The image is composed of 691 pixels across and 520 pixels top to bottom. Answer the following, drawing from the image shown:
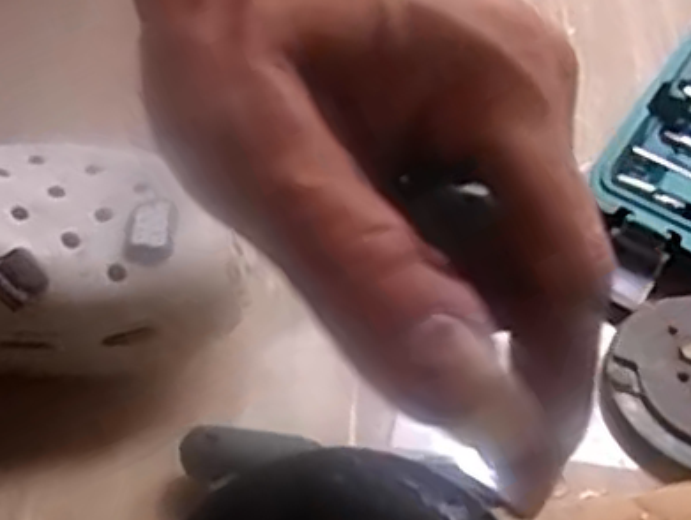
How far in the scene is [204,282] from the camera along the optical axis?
45.6cm

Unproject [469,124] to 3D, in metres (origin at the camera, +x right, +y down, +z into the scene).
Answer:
(0.021, -0.023, 0.185)

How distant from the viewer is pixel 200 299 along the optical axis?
1.499 ft

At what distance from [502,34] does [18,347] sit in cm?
31.2

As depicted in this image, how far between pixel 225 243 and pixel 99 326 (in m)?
0.062

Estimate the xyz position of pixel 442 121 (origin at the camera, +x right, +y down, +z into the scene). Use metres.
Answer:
(0.017, -0.024, 0.186)

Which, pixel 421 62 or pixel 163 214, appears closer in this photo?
pixel 421 62

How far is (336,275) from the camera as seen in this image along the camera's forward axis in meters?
0.180

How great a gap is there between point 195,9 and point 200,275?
252mm

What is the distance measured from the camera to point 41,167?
47.6 cm

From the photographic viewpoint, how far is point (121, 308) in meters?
0.442

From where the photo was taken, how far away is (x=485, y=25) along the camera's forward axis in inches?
7.23

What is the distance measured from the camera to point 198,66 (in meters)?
0.207

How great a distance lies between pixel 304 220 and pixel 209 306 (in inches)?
11.12

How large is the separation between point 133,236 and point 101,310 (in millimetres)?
33

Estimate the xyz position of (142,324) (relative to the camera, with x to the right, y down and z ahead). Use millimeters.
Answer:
(-82, 26, 445)

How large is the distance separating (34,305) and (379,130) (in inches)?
11.01

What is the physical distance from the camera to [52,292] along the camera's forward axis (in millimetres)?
434

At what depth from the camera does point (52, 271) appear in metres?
0.435
